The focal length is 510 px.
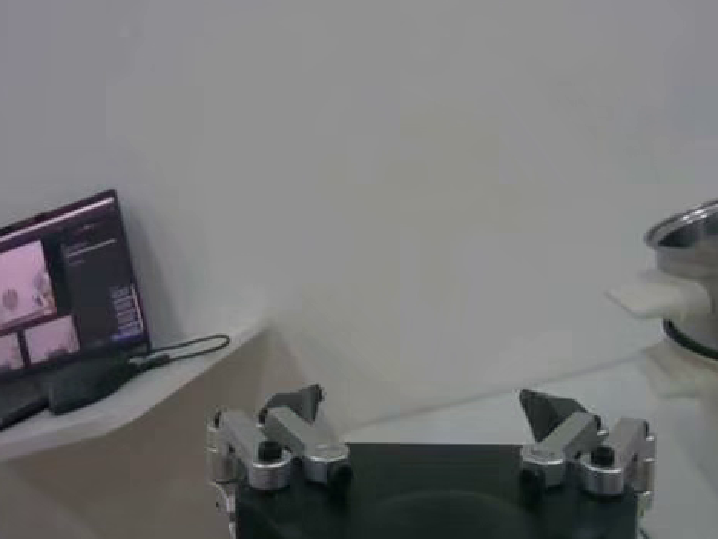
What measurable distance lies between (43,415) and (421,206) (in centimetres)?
51.7

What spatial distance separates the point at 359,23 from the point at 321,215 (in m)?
0.278

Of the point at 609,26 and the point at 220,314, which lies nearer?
the point at 609,26

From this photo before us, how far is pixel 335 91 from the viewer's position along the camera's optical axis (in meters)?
0.743

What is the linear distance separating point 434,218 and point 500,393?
0.269 meters

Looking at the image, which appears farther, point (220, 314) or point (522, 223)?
point (220, 314)

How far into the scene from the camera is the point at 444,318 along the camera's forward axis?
0.730 metres

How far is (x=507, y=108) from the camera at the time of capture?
0.684 m

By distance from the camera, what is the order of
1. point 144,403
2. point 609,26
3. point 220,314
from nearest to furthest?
point 144,403 < point 609,26 < point 220,314

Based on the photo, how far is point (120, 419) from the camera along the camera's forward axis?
1.581ft

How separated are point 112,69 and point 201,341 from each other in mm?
465

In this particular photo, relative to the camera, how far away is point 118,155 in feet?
2.760

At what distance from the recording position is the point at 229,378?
0.820m

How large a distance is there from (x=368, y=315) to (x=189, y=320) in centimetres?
29.5

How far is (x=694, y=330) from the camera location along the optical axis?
320mm

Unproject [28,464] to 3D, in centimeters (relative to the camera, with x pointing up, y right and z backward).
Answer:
(-34.1, -57.6, -92.3)

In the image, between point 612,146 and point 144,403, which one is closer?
point 144,403

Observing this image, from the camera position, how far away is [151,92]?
2.684ft

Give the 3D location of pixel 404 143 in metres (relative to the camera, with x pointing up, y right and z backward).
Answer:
(0.179, 0.066, -0.724)

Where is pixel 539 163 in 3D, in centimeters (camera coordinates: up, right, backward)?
(14.5, 24.9, -68.0)

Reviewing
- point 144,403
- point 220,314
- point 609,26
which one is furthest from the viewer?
point 220,314

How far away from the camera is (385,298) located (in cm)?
74.9

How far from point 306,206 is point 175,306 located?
0.272 m
